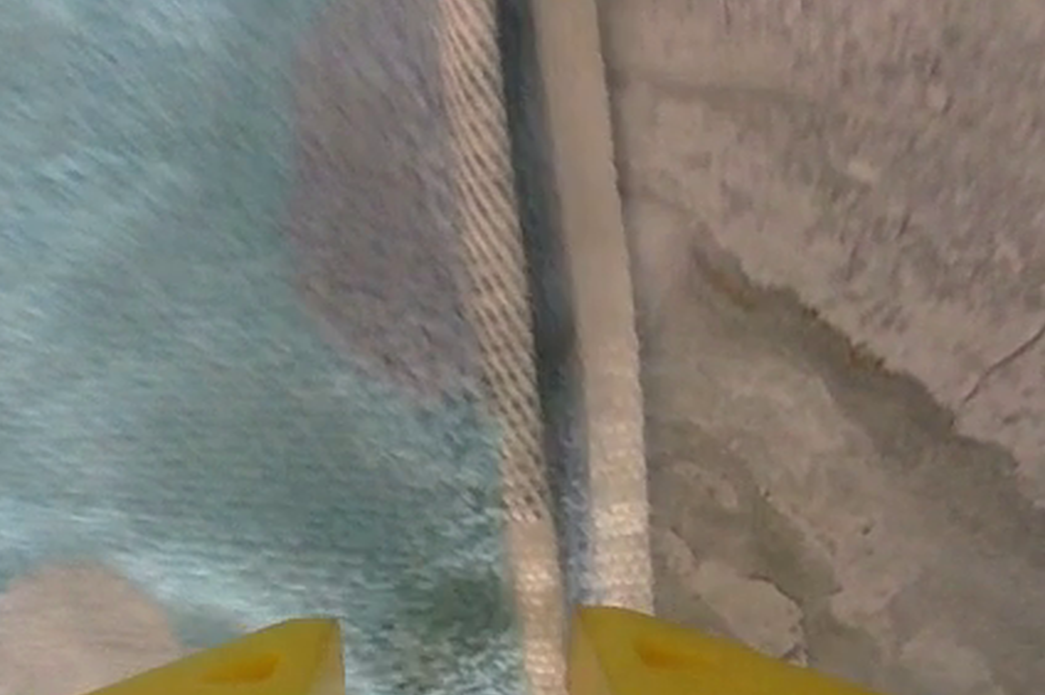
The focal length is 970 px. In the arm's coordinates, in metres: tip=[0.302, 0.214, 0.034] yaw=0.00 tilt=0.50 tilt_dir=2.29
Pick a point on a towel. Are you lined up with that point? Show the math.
Towel: pixel (102, 324)
Spot straight below the gripper: (502, 600)
Offset right in the image: about -0.051 m
Offset up in the image: about 0.030 m
Image right, in the arm's axes = (cos(yaw), sin(yaw)) = (cos(0.00), sin(0.00)) = (1.000, 0.000)
Image up, in the arm's axes = (-sin(yaw), cos(yaw)) = (0.000, 1.000)
Move = offset right * image right + offset up * image up = -0.051 * (1.000, 0.000) + 0.030 * (0.000, 1.000) = (-0.051, 0.030) m
Target = tip + move = (0.302, 0.214) + (-0.051, 0.030) = (0.251, 0.244) m
Distance to move = sqrt((-0.051)^2 + 0.030^2) = 0.059 m
Lined up (within 0.02 m)? 0.059 >= 0.02, so no
